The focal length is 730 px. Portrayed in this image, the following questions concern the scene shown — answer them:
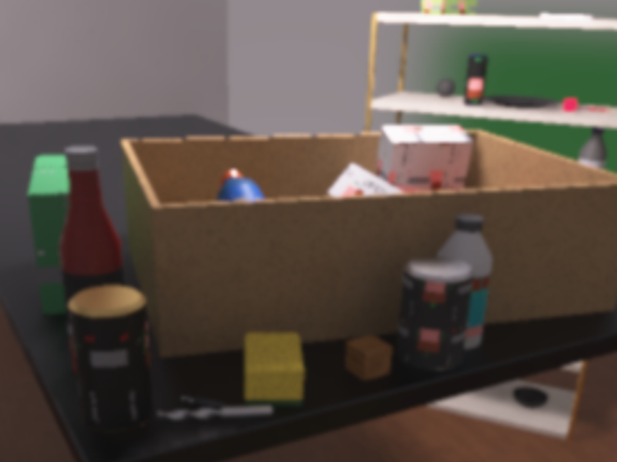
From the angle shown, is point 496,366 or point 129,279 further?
point 129,279

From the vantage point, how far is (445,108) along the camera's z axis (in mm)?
2103

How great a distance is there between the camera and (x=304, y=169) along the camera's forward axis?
121.0 cm

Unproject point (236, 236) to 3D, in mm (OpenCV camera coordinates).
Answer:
(-77, 7, 789)

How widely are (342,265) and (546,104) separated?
1518 millimetres

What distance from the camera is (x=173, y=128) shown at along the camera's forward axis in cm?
231.5

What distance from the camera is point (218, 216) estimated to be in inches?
30.60

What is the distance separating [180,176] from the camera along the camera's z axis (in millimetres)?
1151

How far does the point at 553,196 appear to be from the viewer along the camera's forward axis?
89.8cm

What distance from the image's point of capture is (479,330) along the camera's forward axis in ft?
2.793

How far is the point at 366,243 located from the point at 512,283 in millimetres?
210

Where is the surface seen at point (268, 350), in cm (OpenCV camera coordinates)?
(-4.1, 12.2, 73.3)

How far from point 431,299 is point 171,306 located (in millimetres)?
278

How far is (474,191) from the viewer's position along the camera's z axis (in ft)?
2.832

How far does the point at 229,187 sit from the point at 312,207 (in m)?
0.179
